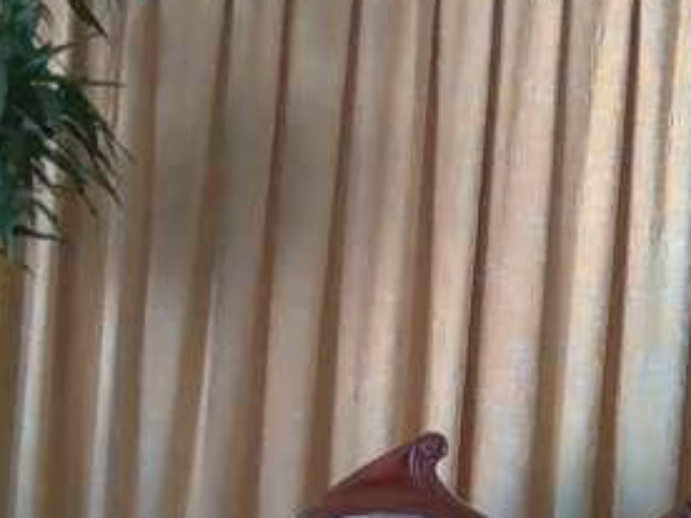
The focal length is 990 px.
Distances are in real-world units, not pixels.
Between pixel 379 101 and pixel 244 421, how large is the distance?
883 millimetres

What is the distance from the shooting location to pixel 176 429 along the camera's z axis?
2.52 meters

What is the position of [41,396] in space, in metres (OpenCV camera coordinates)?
(-0.777, 0.355, 2.520)

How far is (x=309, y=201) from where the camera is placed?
2.52 m

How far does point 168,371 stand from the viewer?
99.18 inches

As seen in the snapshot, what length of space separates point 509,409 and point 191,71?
3.858ft

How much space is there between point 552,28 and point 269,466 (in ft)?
4.29

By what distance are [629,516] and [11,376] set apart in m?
1.60

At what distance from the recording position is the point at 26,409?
2.52 metres

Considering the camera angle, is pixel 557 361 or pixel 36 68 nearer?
pixel 36 68

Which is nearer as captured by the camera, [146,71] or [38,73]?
[38,73]

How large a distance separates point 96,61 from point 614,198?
1363 mm

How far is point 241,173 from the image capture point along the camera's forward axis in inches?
100.18

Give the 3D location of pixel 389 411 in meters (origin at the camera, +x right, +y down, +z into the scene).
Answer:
(0.109, 0.384, 2.441)

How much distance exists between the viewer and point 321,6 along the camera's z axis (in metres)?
2.56

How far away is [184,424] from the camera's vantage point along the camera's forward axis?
8.301 feet

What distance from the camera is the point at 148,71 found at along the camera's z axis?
2589 mm

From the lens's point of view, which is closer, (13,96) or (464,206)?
(13,96)

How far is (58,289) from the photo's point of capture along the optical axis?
2.56 meters

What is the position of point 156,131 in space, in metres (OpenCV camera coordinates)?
(-0.483, -0.322, 2.574)

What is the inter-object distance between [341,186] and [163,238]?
1.557 ft
